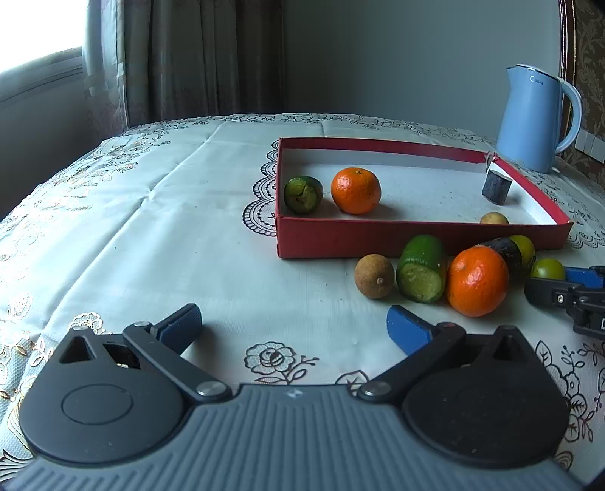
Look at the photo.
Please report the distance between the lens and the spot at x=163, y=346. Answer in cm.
Approximately 8.1 centimeters.
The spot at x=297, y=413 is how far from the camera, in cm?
That's 5.4 centimeters.
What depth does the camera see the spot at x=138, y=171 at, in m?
I'd estimate 0.337 meters.
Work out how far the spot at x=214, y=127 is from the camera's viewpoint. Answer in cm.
50.2 centimeters, roughly.
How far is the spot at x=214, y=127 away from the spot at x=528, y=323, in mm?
Approximately 557 millimeters.
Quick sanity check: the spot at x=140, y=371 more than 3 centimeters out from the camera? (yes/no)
yes
